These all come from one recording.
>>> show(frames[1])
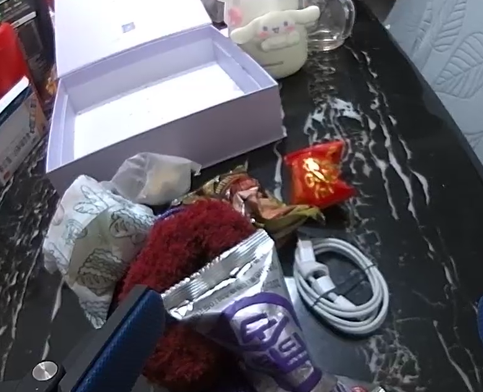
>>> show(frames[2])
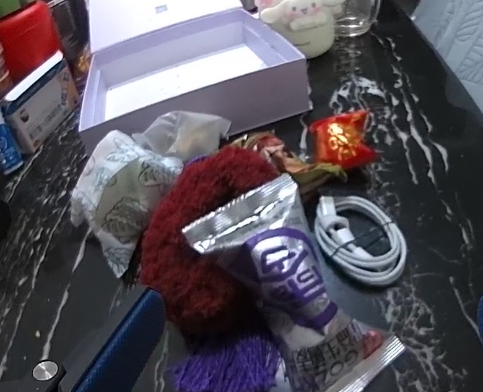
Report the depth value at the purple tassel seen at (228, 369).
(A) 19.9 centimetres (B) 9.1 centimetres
(A) 19.9 centimetres
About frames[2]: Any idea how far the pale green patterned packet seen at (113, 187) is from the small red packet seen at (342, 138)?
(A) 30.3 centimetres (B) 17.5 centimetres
(B) 17.5 centimetres
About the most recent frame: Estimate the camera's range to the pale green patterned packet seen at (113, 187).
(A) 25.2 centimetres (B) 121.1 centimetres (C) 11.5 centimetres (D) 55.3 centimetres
(A) 25.2 centimetres
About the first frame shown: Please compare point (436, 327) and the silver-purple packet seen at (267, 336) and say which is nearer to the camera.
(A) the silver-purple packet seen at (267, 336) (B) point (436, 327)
(A) the silver-purple packet seen at (267, 336)
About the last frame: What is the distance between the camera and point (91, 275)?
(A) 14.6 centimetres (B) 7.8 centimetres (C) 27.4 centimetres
(C) 27.4 centimetres
